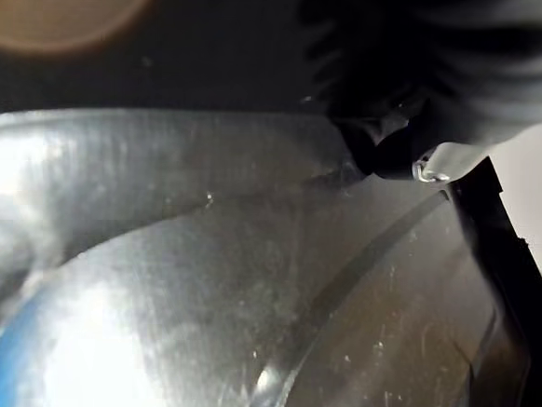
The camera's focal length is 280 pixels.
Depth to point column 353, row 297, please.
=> approximately 4.1 inches
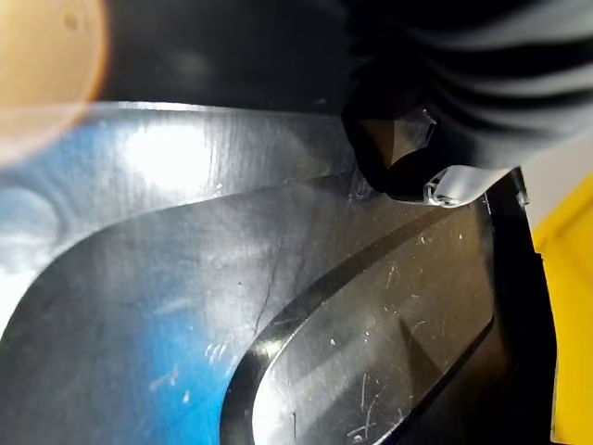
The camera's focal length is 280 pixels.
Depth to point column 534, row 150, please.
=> approximately 2.4 inches
